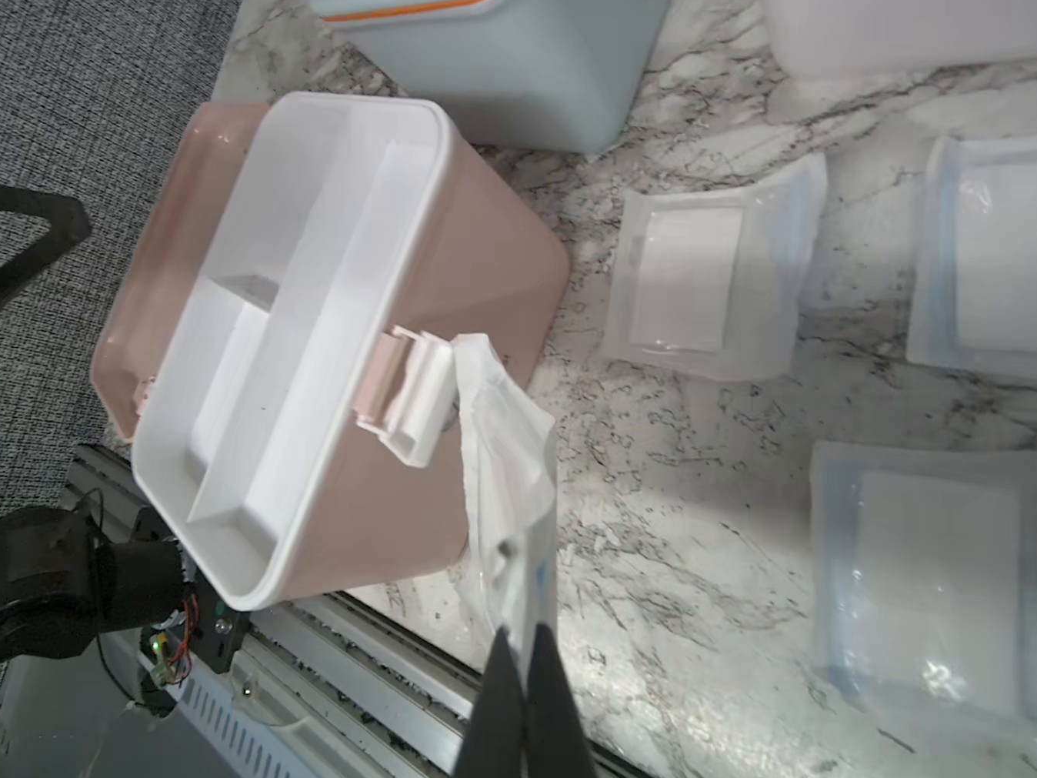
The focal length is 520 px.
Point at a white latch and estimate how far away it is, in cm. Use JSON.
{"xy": [408, 415], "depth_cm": 21.0}
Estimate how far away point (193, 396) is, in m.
0.305
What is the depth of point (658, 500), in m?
0.268
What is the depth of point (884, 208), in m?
0.245
